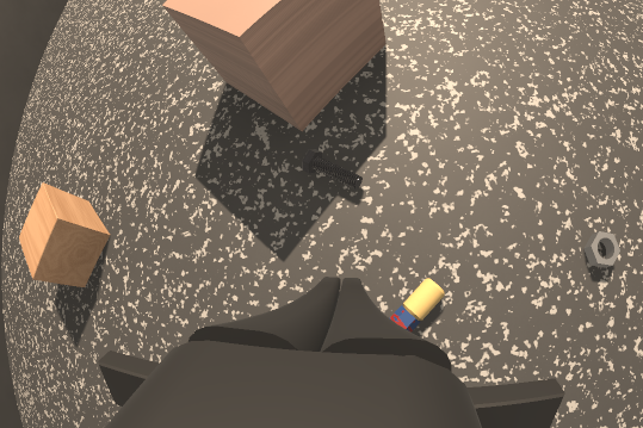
Operator: How far does the cube at pixel (285, 20) sit to either side of the jaws, in centimetres? A rough figure will do. Answer in JSON. Count right as positive.
Robot: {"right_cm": -2}
Operator: How far does the nut at pixel (609, 247) sit to either side of the jaws, in centimetres? A rough figure will do. Answer in JSON. Count right as positive.
Robot: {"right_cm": 11}
Operator: How far does the point at (321, 136) sit to either side of the jaws, in centimetres? A rough figure will do. Answer in JSON. Use signs: + is right.
Robot: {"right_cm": -1}
Operator: How far does the block at pixel (62, 237) sit to either side of the jaws, in centimetres? A rough figure will do. Answer in JSON. Positive means right.
Robot: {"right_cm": -15}
Operator: How far does the point at (31, 128) sit to either side of the jaws, in centimetres? A rough figure will do. Answer in JSON. Count right as positive.
Robot: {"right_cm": -34}
Operator: How far does the point at (131, 11) sit to either side of the jaws, in centimetres? A rough figure will do. Answer in JSON. Use signs: + is right.
Robot: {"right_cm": -22}
Operator: To point the jaws dead-on at the bolt at pixel (329, 169), how much should they move horizontally and vertically in the end effector's frame, in centimetres? A rough figure will do. Answer in JSON. Use signs: + is right and up.
Robot: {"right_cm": -1, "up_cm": 4}
Operator: Distance the end effector must still advance to draw even with the bolt at pixel (329, 169), in centimetres? A rough figure will do. Answer in JSON.
Robot: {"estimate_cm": 2}
